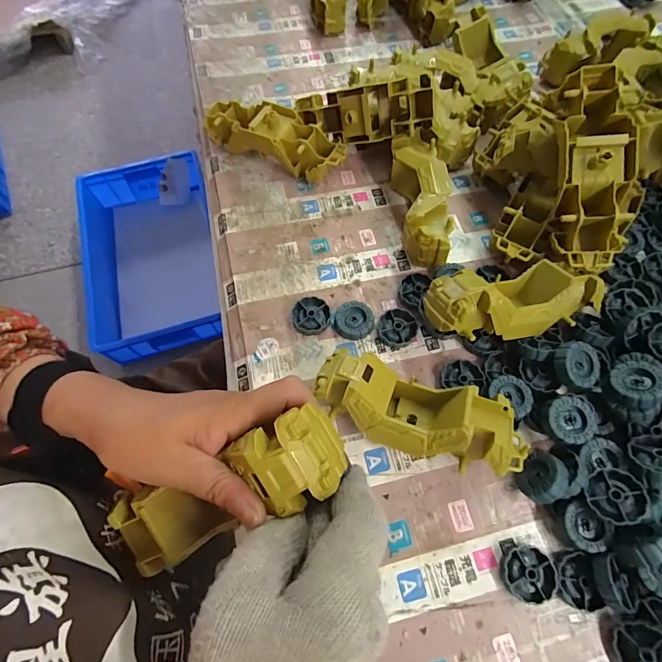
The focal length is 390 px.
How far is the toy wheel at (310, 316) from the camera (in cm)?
39.0
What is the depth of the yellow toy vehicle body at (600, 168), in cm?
35.4
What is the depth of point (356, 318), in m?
0.381
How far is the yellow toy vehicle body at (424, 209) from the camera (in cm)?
42.4
